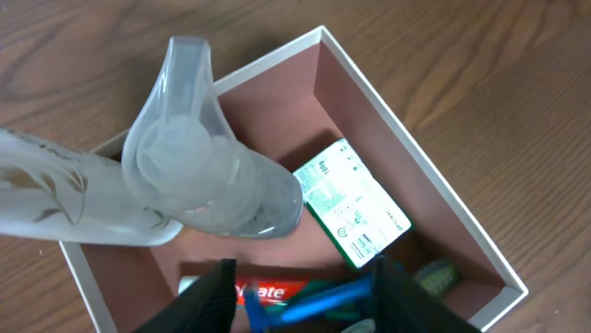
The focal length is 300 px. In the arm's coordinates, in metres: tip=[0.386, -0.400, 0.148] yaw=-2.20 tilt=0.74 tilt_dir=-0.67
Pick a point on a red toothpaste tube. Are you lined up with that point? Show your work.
Red toothpaste tube: pixel (268, 293)
Where the gripper would land if lowered vertically: (288, 262)
Gap right in the picture ≈ -0.014 m
Gap up in the picture ≈ -0.021 m
Picture right, in the arm's axes = (cos(yaw), sin(yaw)) = (cos(-2.20), sin(-2.20)) = (-0.589, -0.808)
Picture up, in the arm's axes = (-sin(yaw), cos(yaw)) = (0.808, -0.589)
Move = gap right * picture right + gap up * picture up = -0.014 * (-0.589, -0.808) + (-0.021) * (0.808, -0.589) = (-0.009, 0.024) m
Goal = tip + move = (0.386, -0.400) + (-0.009, 0.024) = (0.377, -0.376) m
Distance to move = sqrt((-0.009)^2 + 0.024^2) = 0.026 m
Lined up (within 0.02 m)? 0.026 >= 0.02, so no
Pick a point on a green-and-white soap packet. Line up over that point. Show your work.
Green-and-white soap packet: pixel (355, 208)
Where the gripper would land if lowered vertically: (288, 262)
Gap right in the picture ≈ 0.048 m
Gap up in the picture ≈ 0.038 m
Picture right, in the arm's axes = (cos(yaw), sin(yaw)) = (cos(-2.20), sin(-2.20)) = (-0.589, -0.808)
Picture up, in the arm's axes = (-sin(yaw), cos(yaw)) = (0.808, -0.589)
Move = gap right * picture right + gap up * picture up = 0.048 * (-0.589, -0.808) + 0.038 * (0.808, -0.589) = (0.002, -0.061) m
Goal = tip + move = (0.386, -0.400) + (0.002, -0.061) = (0.388, -0.461) m
Distance to move = sqrt(0.002^2 + (-0.061)^2) = 0.061 m
Lined up before the move (within 0.02 m)? 0.061 >= 0.02, so no
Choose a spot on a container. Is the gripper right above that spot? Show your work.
Container: pixel (420, 158)
Where the gripper would land if lowered vertically: (288, 262)
Gap right in the picture ≈ 0.071 m
Gap up in the picture ≈ 0.058 m
Picture right, in the arm's axes = (cos(yaw), sin(yaw)) = (cos(-2.20), sin(-2.20)) = (-0.589, -0.808)
Picture up, in the arm's axes = (-sin(yaw), cos(yaw)) = (0.808, -0.589)
Move = gap right * picture right + gap up * picture up = 0.071 * (-0.589, -0.808) + 0.058 * (0.808, -0.589) = (0.005, -0.092) m
Goal = tip + move = (0.386, -0.400) + (0.005, -0.092) = (0.391, -0.492) m
Distance to move = sqrt(0.005^2 + (-0.092)^2) = 0.092 m
Lined up (within 0.02 m)? 0.092 >= 0.02, so no
